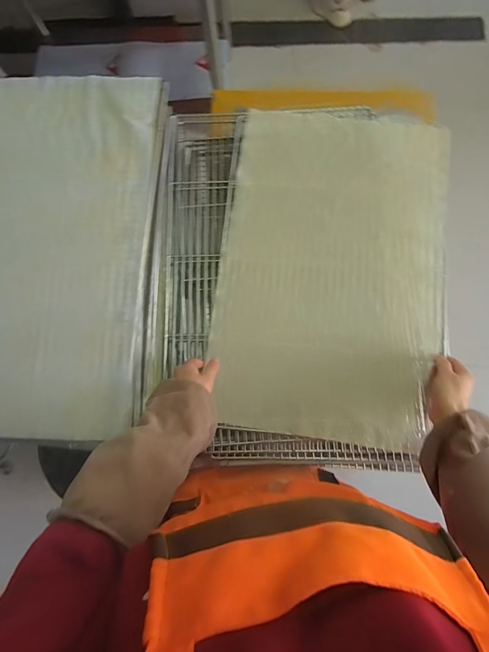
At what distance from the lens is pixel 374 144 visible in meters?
0.660

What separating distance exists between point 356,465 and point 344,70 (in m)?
1.863

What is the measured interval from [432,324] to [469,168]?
1479 mm

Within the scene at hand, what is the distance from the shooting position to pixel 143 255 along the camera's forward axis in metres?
0.548

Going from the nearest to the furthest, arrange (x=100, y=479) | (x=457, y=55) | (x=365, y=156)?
(x=100, y=479) < (x=365, y=156) < (x=457, y=55)

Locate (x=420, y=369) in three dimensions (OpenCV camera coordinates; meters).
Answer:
(0.318, 0.078, 0.644)

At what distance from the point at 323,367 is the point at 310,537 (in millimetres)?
374

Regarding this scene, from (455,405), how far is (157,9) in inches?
82.36

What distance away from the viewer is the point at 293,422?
0.587 m

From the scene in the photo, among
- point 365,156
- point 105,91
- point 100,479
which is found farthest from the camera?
point 365,156

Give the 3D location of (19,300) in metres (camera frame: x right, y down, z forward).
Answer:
(-0.333, -0.038, 0.528)

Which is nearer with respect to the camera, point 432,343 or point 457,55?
point 432,343

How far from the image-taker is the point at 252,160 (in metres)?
0.667

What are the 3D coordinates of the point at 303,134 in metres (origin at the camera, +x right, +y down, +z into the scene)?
(0.111, -0.359, 0.669)

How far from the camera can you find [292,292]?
0.623 meters

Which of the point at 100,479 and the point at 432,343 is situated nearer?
the point at 100,479

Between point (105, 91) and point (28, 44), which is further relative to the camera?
point (28, 44)

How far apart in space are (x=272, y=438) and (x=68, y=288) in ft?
1.324

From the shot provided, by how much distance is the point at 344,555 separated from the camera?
0.224 meters

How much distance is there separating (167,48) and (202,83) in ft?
0.589

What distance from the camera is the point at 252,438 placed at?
61.0cm

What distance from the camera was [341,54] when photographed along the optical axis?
1.677m

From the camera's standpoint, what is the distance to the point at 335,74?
5.713 ft
